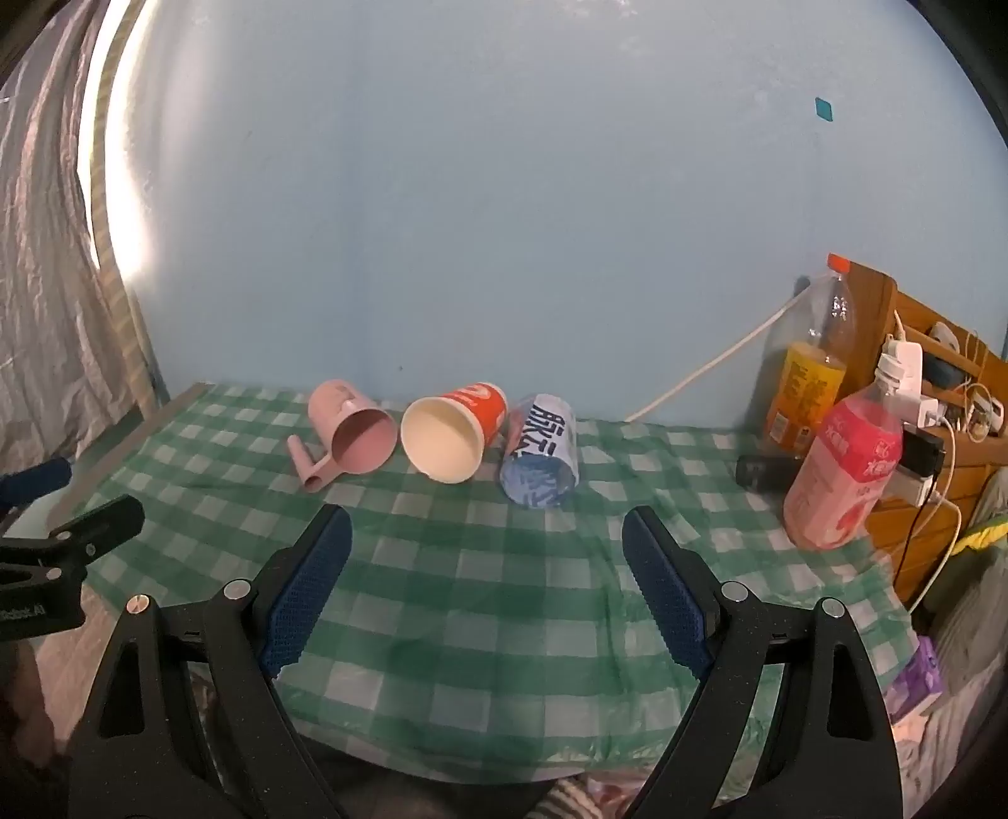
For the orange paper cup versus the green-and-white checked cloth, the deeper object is the orange paper cup.
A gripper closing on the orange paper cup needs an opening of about 10.2 centimeters.
